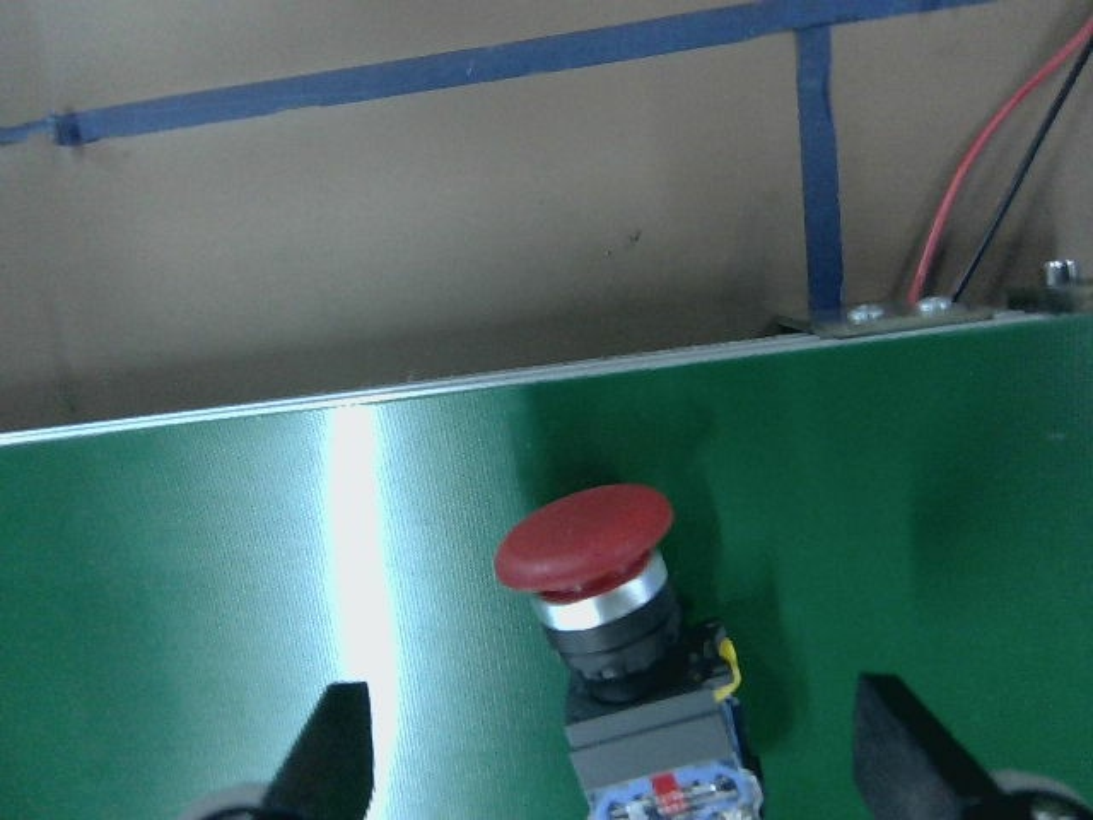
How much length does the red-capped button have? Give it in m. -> 0.036m
